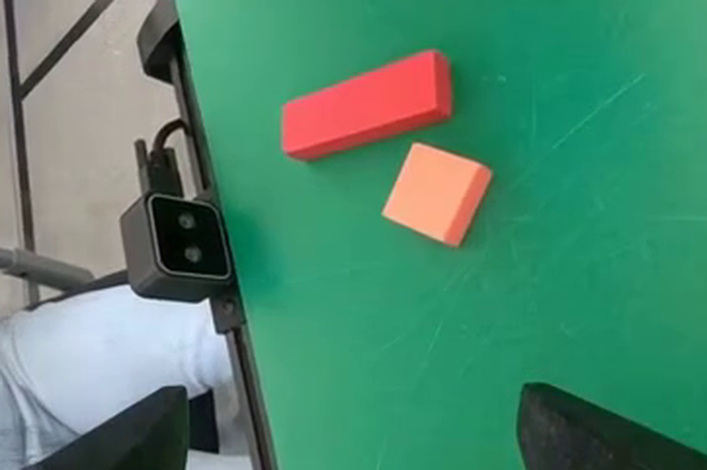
<question>Measured side to side, is the red bar at (389,102) larger than 7 centimetres? Return a boolean.</question>
<answer>false</answer>
<question>Distance of the red bar at (389,102) from the lens?</question>
<answer>25.8 centimetres</answer>
